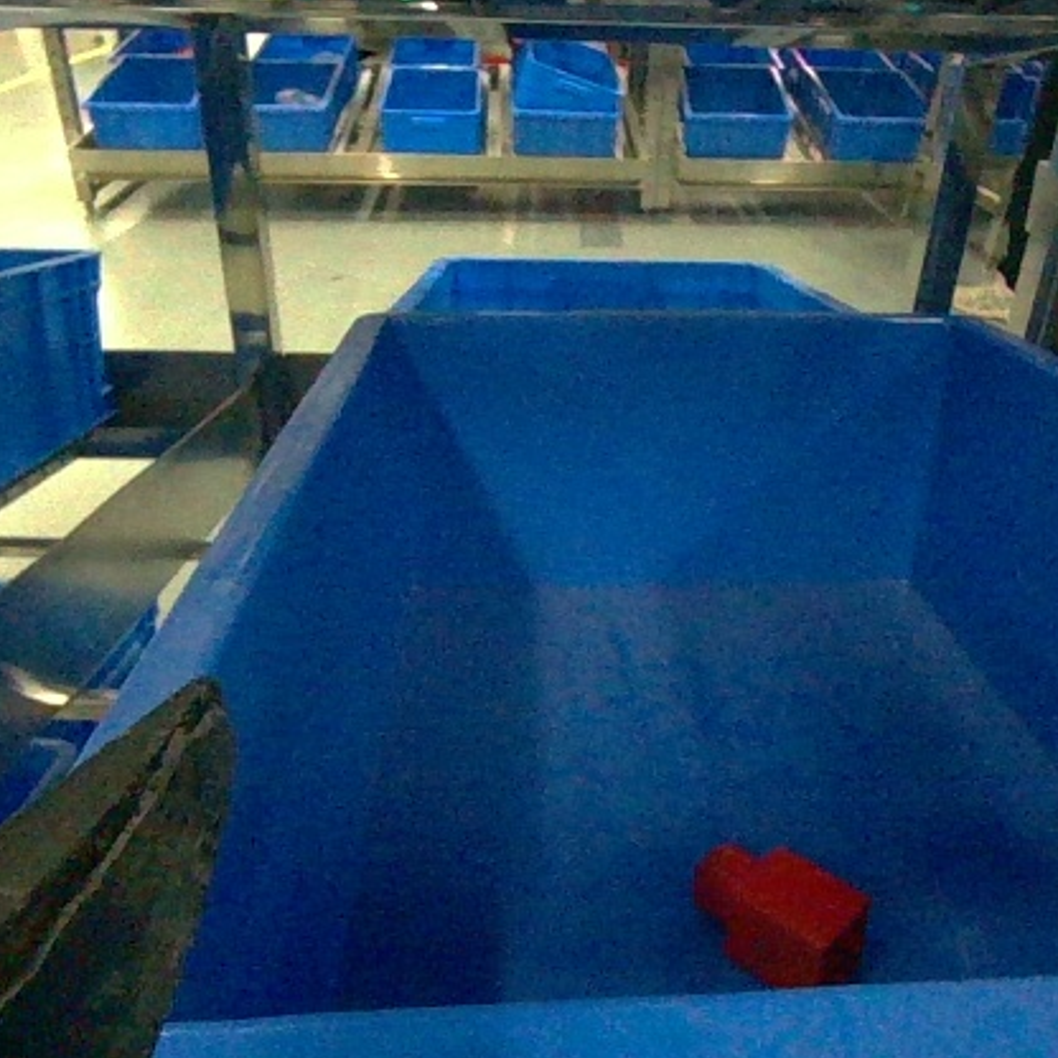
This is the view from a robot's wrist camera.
Please tell me the depth of the red block at 779,911 as seen from the camera.
The red block at 779,911 sits about 342 millimeters away.

Jaw opening for the red block at 779,911?
I'd estimate 44 millimeters.

Please tell me how long the red block at 779,911 is.
I'd say 63 millimeters.

